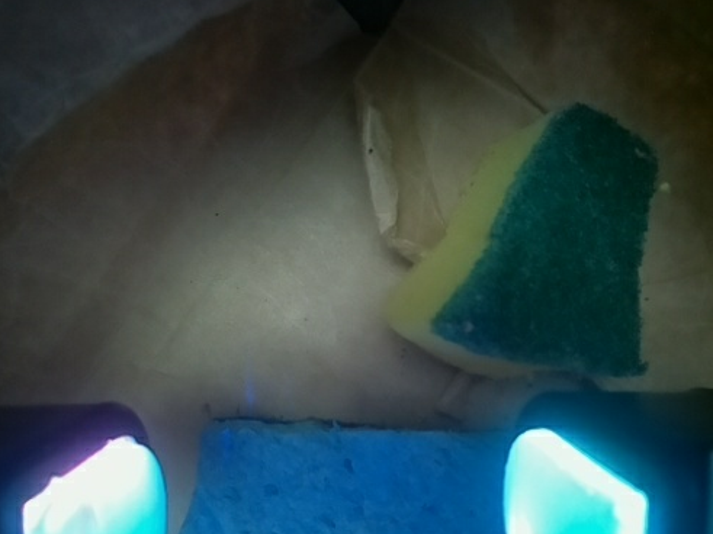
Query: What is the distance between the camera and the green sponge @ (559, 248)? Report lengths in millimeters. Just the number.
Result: 85
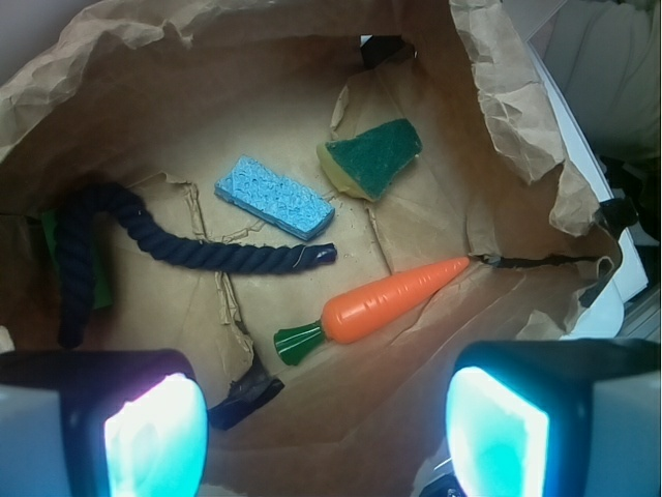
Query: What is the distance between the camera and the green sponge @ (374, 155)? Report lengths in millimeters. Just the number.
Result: 194
